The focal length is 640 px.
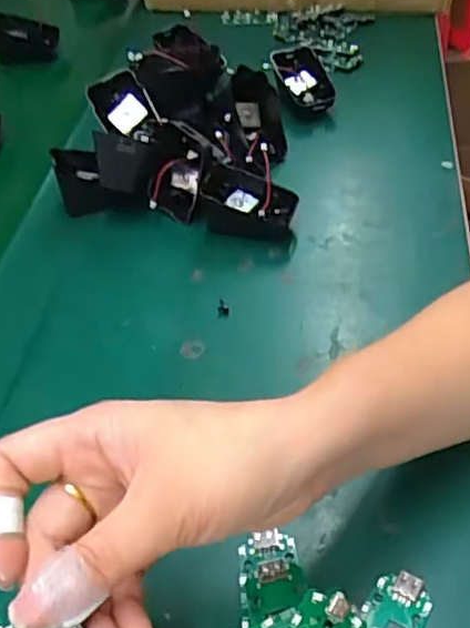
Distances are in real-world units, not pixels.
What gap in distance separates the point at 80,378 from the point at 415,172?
0.33 m

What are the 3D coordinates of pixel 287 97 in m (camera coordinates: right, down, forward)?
(0.052, -0.196, 0.609)

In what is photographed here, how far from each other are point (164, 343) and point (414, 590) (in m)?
0.23

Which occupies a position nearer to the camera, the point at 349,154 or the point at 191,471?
the point at 191,471

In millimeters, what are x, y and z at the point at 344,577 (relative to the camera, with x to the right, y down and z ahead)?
(57, 139, 319)

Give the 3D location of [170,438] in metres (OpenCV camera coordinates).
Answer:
(-0.021, 0.043, 0.221)

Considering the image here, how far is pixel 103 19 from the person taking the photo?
3.106 ft

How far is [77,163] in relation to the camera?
54.0cm

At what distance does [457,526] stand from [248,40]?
0.61 metres

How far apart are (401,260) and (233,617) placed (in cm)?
28.8

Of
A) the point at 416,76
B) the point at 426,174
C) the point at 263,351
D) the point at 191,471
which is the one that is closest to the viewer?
the point at 191,471

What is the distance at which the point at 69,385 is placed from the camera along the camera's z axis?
0.42 m

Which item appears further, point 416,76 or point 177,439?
point 416,76

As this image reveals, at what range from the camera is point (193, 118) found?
56.9cm

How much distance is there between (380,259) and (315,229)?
0.06 metres

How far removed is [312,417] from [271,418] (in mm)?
15

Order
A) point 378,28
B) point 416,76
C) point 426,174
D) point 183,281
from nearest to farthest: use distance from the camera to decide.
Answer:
point 183,281 < point 426,174 < point 416,76 < point 378,28

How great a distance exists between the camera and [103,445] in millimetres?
230

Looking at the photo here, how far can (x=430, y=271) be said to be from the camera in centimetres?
46.6

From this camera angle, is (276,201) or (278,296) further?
(276,201)

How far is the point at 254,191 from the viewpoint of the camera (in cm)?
51.0

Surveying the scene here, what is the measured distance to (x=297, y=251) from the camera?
0.49m

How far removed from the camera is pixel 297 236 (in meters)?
0.51
